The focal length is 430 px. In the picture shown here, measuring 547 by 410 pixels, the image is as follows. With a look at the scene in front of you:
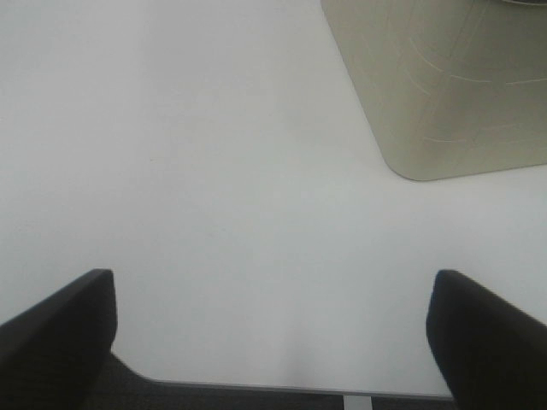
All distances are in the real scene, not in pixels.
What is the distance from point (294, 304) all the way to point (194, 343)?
0.08 m

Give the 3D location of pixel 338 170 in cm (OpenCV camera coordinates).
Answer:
(6.1, -1.9, 40.7)

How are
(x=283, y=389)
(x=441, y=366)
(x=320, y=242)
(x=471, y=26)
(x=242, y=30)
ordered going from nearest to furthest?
(x=441, y=366)
(x=471, y=26)
(x=283, y=389)
(x=320, y=242)
(x=242, y=30)

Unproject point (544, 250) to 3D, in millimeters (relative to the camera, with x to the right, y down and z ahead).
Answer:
(229, 51, 365)

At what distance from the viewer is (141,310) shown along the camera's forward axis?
330mm

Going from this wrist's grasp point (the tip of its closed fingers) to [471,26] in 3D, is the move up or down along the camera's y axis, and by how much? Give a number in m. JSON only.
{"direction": "up", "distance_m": 0.126}

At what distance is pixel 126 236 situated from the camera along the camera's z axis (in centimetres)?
36.4

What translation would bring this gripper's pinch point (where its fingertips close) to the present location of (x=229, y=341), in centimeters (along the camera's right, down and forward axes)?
(-3.3, 8.1, 19.8)

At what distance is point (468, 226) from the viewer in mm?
376

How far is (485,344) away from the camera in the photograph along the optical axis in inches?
3.74

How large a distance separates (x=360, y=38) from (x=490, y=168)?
17.2 cm

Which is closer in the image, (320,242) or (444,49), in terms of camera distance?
(444,49)

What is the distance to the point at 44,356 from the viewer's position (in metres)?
0.08

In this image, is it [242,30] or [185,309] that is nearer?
[185,309]

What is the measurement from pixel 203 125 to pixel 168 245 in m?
0.14

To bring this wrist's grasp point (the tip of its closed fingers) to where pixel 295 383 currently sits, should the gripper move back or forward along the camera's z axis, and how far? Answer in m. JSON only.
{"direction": "forward", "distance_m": 0.184}

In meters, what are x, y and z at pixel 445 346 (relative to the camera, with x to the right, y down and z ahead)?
(0.045, 0.041, 0.112)

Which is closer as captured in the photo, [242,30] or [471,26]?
[471,26]

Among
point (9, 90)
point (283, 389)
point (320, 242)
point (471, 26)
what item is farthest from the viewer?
point (9, 90)

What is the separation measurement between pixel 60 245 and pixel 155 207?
3.21 inches

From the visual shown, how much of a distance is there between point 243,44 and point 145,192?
22.4cm

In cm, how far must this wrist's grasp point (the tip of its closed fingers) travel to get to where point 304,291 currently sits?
22.7

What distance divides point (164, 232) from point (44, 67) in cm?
25.8

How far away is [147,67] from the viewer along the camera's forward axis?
479 millimetres

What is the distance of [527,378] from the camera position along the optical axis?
81 millimetres

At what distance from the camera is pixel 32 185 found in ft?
1.28

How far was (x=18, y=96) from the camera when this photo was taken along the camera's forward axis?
0.45 metres
